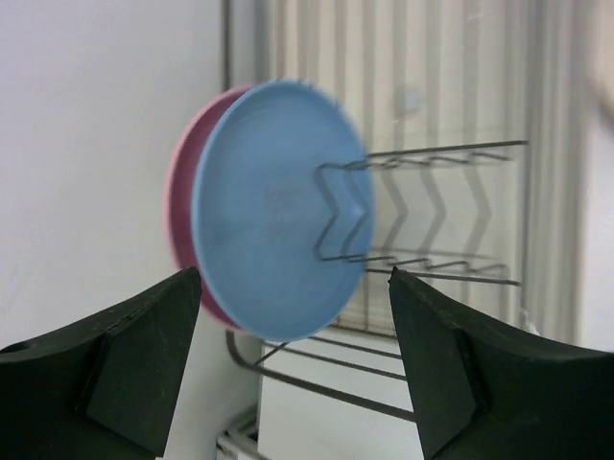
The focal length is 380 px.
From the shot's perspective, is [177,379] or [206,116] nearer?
[177,379]

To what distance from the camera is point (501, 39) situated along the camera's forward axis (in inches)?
12.85

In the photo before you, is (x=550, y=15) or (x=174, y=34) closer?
(x=550, y=15)

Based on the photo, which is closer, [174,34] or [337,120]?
[337,120]

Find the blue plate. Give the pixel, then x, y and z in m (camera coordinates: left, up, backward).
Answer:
(278, 211), at (0.026, 0.015, -0.302)

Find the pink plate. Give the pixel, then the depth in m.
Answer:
[180, 220], 0.239 m

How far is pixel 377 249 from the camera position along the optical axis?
39.1cm

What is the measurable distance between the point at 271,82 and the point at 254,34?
11.00 inches

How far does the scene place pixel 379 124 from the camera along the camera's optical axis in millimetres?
390

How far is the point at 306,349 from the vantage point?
465 millimetres

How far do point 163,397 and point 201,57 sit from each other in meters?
0.426

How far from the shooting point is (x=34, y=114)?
12.50 inches

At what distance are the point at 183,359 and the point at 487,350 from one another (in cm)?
10.1

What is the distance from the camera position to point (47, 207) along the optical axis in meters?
0.340

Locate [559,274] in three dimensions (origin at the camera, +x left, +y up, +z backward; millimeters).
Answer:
(-212, -38, -317)

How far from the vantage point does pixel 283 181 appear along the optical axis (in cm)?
30.2

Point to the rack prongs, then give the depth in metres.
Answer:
[432, 149], 0.358 metres

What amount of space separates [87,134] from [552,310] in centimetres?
44.7

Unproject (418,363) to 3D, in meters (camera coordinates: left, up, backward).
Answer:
(-0.032, -0.040, -0.111)

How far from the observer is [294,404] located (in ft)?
1.564
